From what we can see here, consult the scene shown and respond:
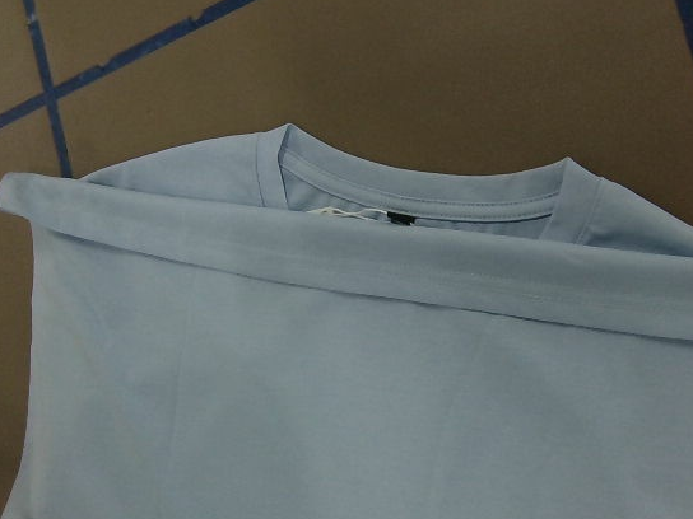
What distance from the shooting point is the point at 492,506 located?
306mm

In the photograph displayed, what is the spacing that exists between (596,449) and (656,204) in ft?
0.41

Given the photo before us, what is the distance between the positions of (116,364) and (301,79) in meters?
0.22

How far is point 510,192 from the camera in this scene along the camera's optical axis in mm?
305

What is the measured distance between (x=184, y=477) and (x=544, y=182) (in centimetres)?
28.4

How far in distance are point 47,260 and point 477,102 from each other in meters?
0.31

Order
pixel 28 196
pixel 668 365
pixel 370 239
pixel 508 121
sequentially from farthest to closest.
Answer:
pixel 28 196 > pixel 370 239 > pixel 508 121 > pixel 668 365

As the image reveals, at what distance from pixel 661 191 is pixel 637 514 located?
0.518 feet

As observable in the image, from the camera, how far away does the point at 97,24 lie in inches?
16.16

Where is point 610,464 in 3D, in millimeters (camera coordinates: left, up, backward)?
(-131, -102, -286)

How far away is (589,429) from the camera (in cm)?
29.0

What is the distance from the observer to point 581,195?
288mm

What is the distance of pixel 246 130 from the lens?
36.6 centimetres

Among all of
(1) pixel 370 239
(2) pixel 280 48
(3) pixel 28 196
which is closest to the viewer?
(1) pixel 370 239

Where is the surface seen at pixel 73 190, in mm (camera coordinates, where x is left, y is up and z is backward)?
(187, 47, -408)

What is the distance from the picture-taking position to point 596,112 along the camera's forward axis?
0.956 feet

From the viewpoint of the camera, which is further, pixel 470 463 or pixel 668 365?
pixel 470 463

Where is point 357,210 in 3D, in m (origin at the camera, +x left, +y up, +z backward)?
(-0.006, 0.028, -0.337)

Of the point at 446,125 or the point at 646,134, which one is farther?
the point at 446,125

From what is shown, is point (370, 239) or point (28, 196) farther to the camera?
point (28, 196)

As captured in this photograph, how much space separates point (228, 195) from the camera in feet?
1.21

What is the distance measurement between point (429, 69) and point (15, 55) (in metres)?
0.31

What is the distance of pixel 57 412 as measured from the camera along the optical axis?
417mm
